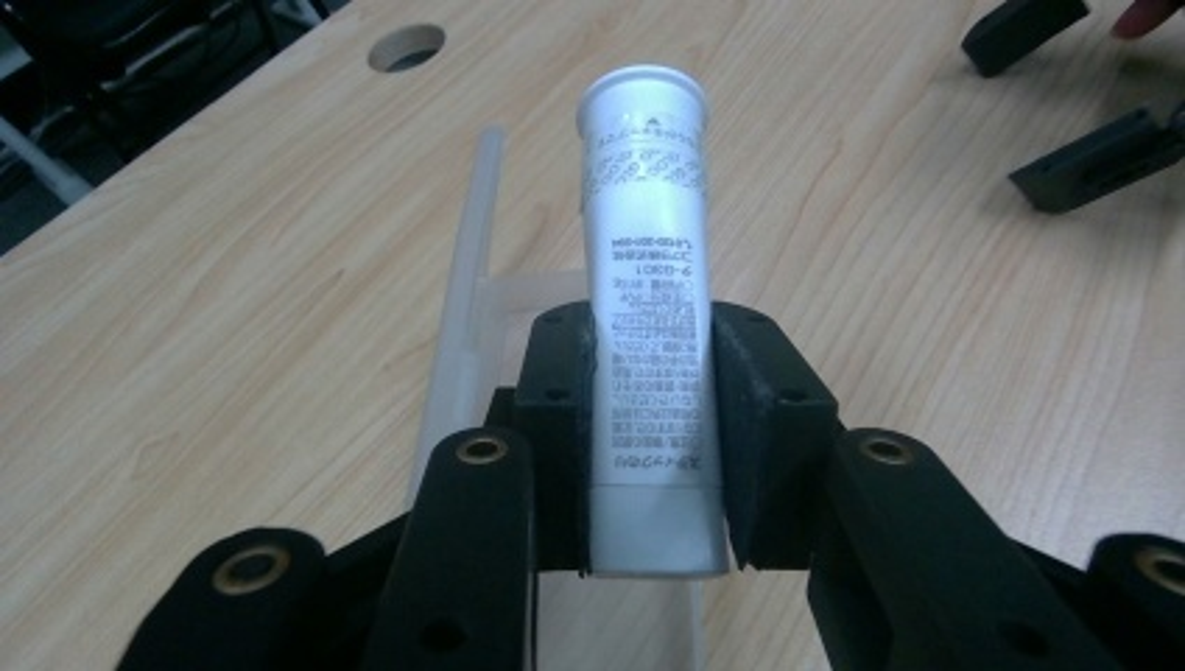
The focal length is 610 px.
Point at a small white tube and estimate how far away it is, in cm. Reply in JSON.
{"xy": [655, 515], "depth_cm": 8.5}
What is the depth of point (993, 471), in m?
0.175
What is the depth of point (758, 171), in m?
0.255
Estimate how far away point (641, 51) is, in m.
0.315
